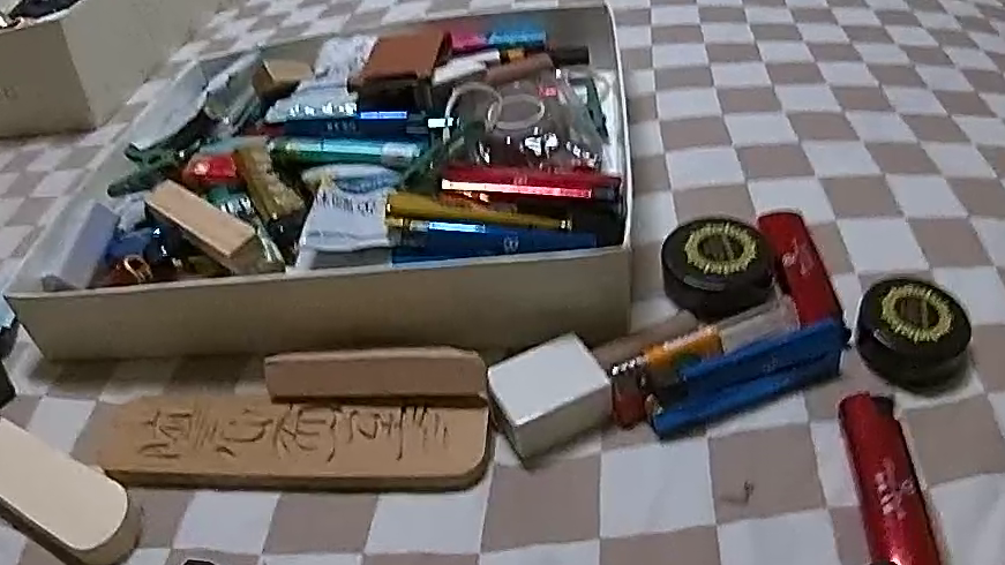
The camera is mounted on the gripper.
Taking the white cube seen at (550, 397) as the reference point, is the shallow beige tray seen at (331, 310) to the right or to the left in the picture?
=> left
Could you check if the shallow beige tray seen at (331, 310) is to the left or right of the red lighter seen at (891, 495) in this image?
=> left
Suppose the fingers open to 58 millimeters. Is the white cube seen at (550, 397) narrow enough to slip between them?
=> Yes
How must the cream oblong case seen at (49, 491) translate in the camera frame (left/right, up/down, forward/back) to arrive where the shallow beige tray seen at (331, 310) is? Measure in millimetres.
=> right: 119 / up: 74 / forward: 38
